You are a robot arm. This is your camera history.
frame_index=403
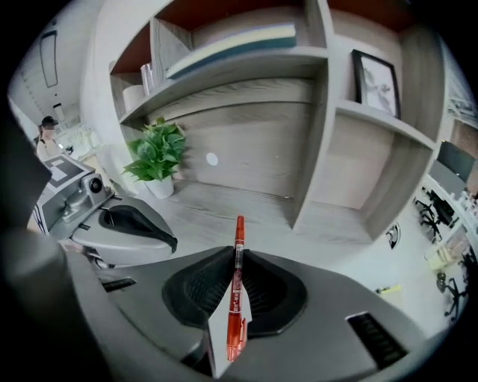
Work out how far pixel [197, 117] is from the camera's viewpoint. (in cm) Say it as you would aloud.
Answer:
thirty-one centimetres
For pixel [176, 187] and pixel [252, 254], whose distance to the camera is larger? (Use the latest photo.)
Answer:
pixel [176, 187]
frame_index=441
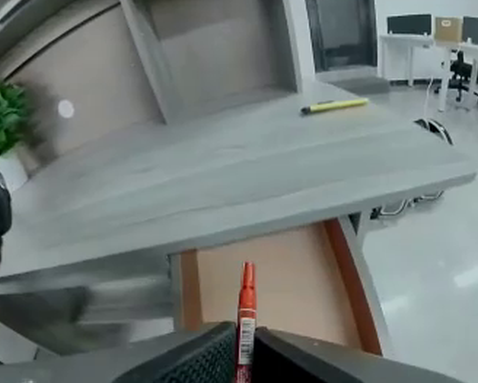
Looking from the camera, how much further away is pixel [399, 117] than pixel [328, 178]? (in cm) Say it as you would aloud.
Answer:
six centimetres
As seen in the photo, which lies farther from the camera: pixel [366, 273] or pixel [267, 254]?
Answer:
pixel [267, 254]
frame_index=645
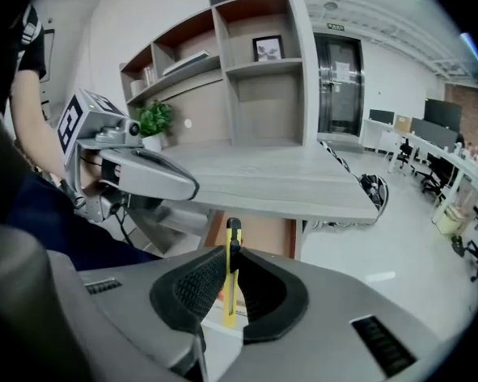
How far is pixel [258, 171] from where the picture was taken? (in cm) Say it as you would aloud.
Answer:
twenty-five centimetres
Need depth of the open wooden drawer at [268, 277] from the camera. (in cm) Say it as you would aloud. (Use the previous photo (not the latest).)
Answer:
twenty-five centimetres
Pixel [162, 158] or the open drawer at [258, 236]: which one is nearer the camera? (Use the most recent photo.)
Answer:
pixel [162, 158]
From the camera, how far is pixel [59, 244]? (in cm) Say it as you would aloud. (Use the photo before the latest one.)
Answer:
seventeen centimetres
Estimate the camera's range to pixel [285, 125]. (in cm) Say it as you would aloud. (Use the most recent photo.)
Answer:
forty-six centimetres
